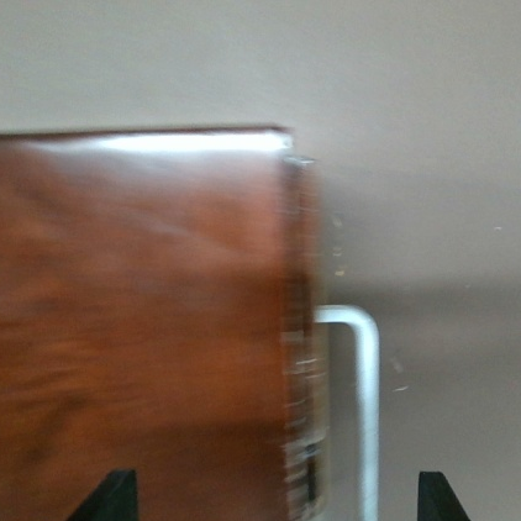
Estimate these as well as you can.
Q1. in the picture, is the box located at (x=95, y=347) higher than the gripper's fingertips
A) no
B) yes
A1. B)

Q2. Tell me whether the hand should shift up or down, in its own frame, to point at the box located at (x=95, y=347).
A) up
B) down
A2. A)

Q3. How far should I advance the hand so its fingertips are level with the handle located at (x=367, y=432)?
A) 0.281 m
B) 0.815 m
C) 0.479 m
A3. A)

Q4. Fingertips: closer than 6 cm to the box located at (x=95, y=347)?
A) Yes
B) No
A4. B)

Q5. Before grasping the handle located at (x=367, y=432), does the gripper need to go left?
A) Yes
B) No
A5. B)

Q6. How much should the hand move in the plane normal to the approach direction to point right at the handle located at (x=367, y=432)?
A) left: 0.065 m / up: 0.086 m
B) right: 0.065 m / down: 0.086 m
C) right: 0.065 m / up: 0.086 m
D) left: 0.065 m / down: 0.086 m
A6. B)

